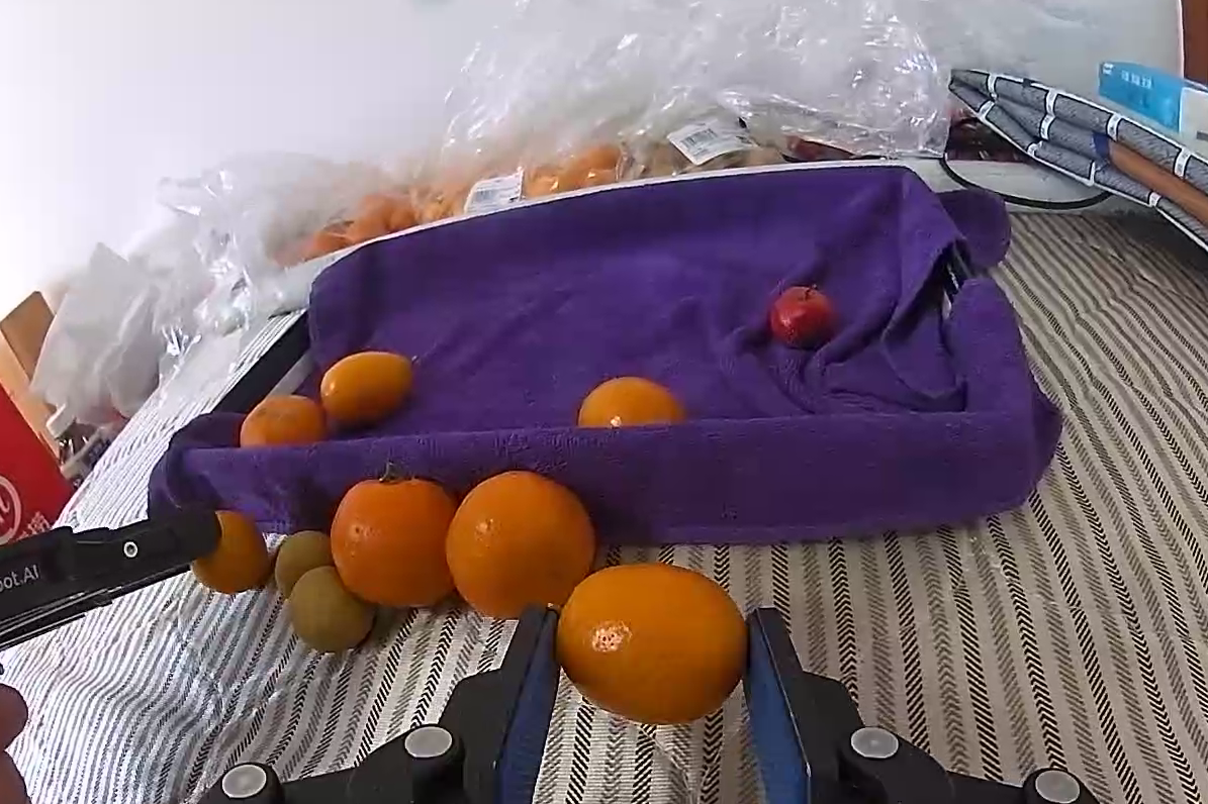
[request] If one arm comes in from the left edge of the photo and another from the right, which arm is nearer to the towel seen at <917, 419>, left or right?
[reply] right
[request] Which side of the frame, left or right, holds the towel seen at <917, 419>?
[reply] right
